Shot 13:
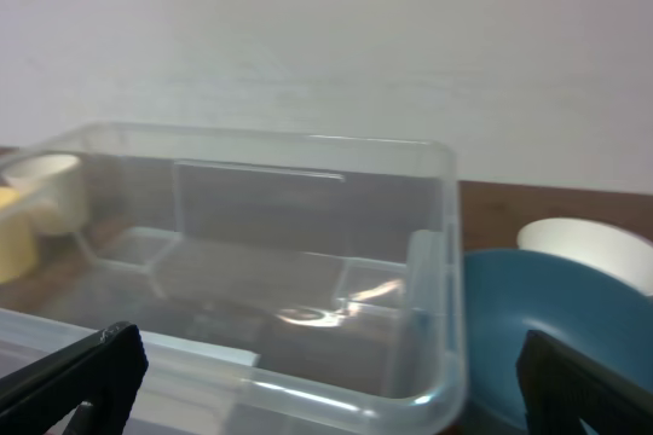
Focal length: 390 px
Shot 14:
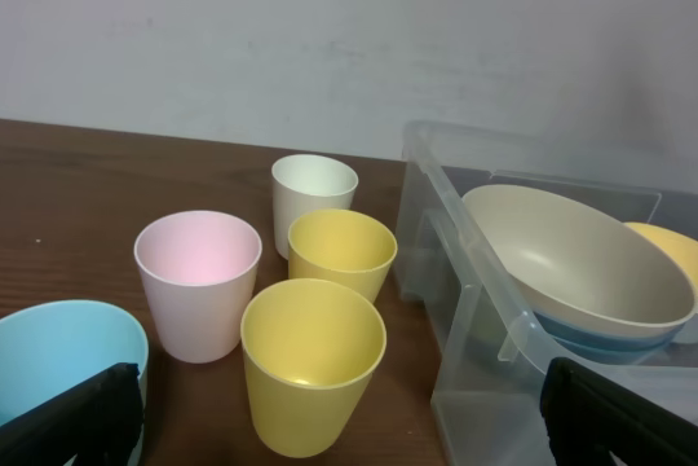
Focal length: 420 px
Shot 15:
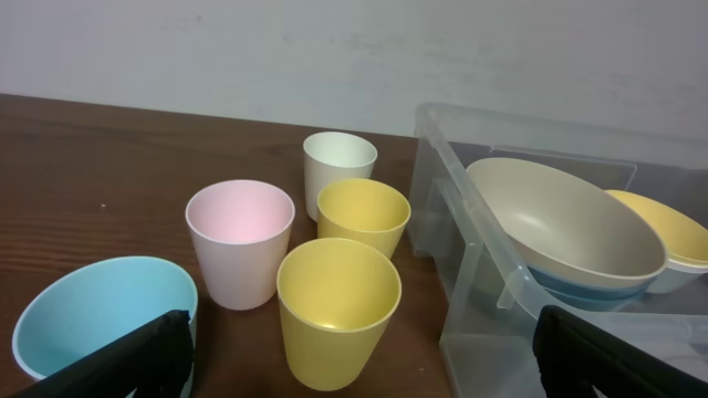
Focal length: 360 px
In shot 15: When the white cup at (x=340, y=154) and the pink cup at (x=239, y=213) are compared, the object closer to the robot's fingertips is the pink cup.
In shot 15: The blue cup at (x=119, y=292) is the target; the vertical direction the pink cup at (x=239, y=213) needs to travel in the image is down.
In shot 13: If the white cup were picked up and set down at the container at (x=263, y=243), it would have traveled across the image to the right.
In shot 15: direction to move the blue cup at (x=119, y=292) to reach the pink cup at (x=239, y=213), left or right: right
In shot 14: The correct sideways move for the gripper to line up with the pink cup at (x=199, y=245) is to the left.
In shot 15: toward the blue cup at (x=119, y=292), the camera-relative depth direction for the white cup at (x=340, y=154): closer
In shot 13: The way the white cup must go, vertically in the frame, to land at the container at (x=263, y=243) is down.
